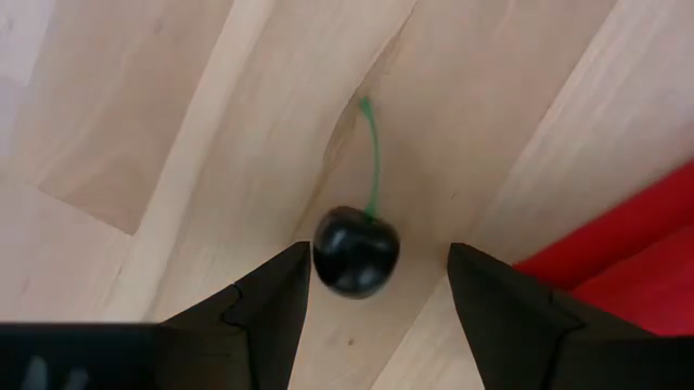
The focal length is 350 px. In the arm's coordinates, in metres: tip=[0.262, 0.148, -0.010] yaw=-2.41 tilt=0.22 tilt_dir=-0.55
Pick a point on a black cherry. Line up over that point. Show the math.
Black cherry: at (356, 252)
Going straight down, the gripper lands at: (382, 260)
Gap right in the picture ~ -0.007 m
Gap up in the picture ~ 0.005 m
Picture right, in the arm's axes = (cos(yaw), sin(yaw)) = (cos(-2.41), sin(-2.41)) = (-0.744, -0.668)
Picture up, in the arm's axes = (-sin(yaw), cos(yaw)) = (0.668, -0.744)
Move = gap right * picture right + gap up * picture up = -0.007 * (-0.744, -0.668) + 0.005 * (0.668, -0.744) = (0.009, 0.001) m
Goal = tip + move = (0.262, 0.148) + (0.009, 0.001) = (0.271, 0.149) m
Distance to move = sqrt(0.009**2 + 0.001**2) = 0.009 m
Lined up before moving (within 0.02 m)? 0.009 < 0.02, so yes
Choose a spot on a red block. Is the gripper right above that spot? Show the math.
Red block: at (639, 249)
Going straight down, the gripper lands at: (382, 260)
Gap right in the picture ~ 0.066 m
Gap up in the picture ~ 0.008 m
Picture right, in the arm's axes = (cos(yaw), sin(yaw)) = (cos(-2.41), sin(-2.41)) = (-0.744, -0.668)
Picture up, in the arm's axes = (-sin(yaw), cos(yaw)) = (0.668, -0.744)
Move = gap right * picture right + gap up * picture up = 0.066 * (-0.744, -0.668) + 0.008 * (0.668, -0.744) = (-0.044, -0.050) m
Goal = tip + move = (0.262, 0.148) + (-0.044, -0.050) = (0.218, 0.098) m
Distance to move = sqrt((-0.044)**2 + (-0.050)**2) = 0.067 m
Lined up (within 0.02 m)? 0.067 >= 0.02, so no
